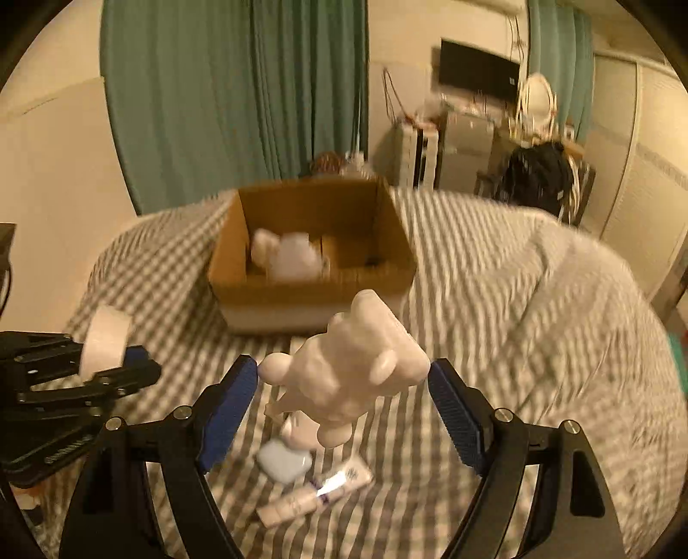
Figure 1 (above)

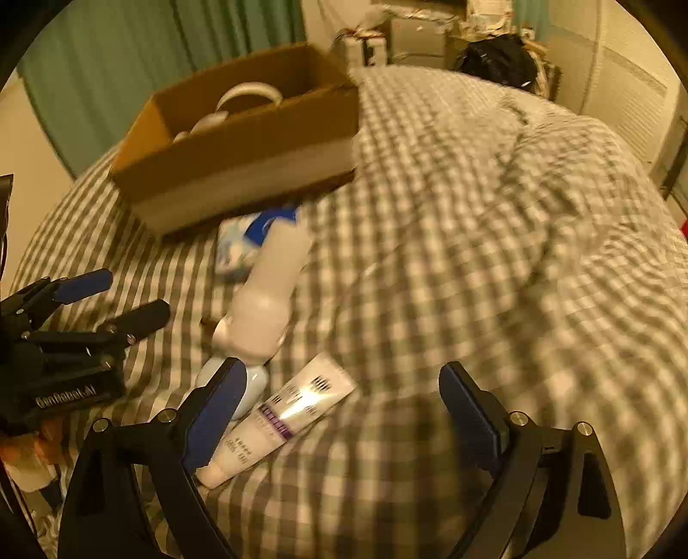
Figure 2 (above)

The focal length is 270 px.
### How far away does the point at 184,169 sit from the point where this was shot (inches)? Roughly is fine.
Along the camera's viewing axis, the point at 184,169 is 6 inches out.

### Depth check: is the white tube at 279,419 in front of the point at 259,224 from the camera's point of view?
yes

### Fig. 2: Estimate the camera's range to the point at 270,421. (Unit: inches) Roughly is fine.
The point at 270,421 appears at a camera distance of 5 inches.

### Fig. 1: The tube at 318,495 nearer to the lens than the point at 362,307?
no

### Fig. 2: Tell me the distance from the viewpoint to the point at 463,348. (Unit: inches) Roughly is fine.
The z-distance from the camera to the point at 463,348 is 6 inches.

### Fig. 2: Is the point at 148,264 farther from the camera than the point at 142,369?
yes

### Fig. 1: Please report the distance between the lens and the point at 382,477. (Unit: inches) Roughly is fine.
Measured from the camera, the point at 382,477 is 8 inches away.

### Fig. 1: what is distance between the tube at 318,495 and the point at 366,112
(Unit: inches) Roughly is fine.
Taking depth into account, the tube at 318,495 and the point at 366,112 are 90 inches apart.

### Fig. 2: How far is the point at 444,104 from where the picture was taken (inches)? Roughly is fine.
Seen from the camera, the point at 444,104 lies at a depth of 12 inches.

